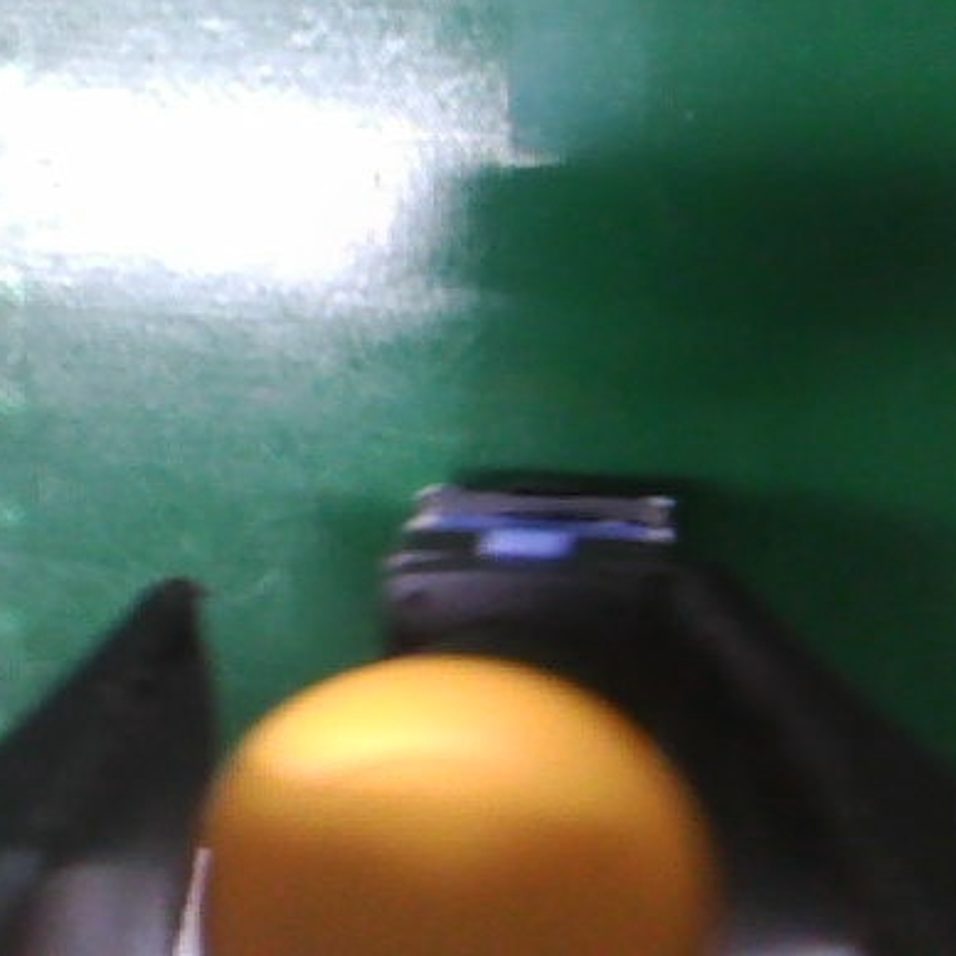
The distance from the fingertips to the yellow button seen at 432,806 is 24 millimeters.
